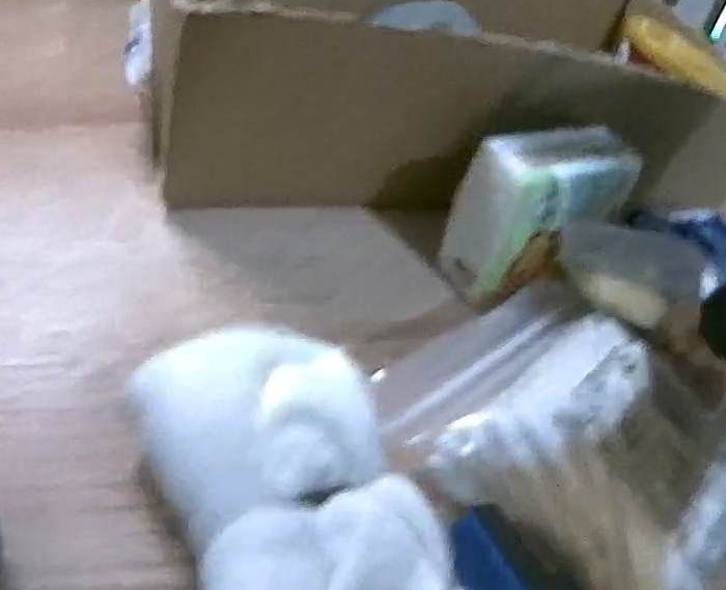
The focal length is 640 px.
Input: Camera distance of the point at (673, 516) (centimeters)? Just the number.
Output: 12.0
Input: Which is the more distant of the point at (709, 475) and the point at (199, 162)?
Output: point at (199, 162)
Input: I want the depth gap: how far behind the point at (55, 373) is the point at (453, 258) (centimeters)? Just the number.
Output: 5.7
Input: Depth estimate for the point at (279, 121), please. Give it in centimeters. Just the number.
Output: 16.7
